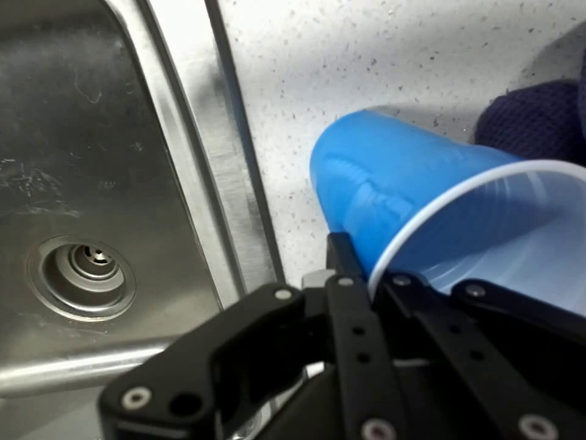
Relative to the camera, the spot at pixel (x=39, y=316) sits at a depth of forty-nine centimetres.
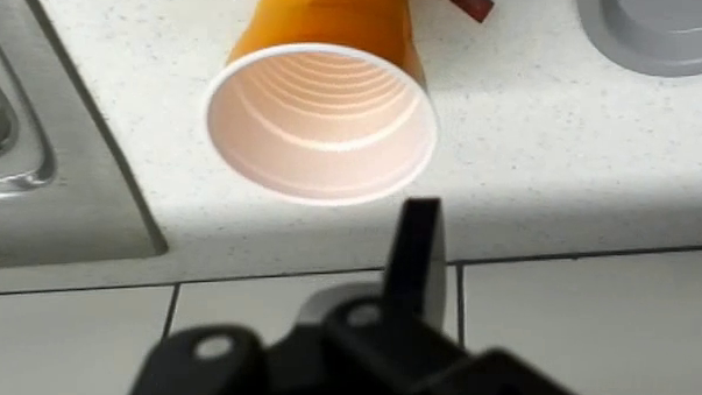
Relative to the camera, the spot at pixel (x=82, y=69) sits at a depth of forty-nine centimetres.
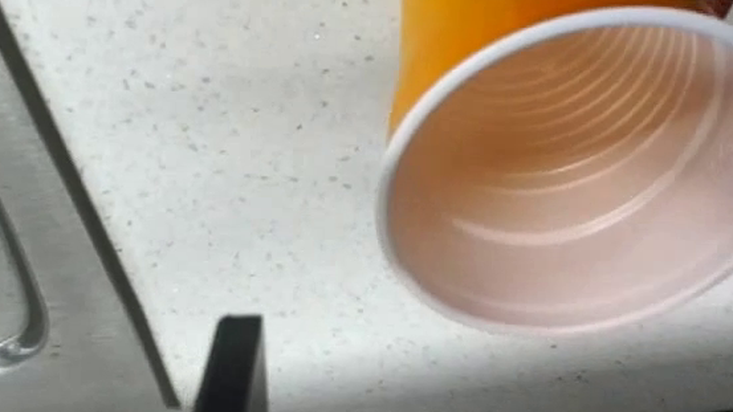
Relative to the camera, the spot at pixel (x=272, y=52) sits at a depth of thirty-two centimetres.
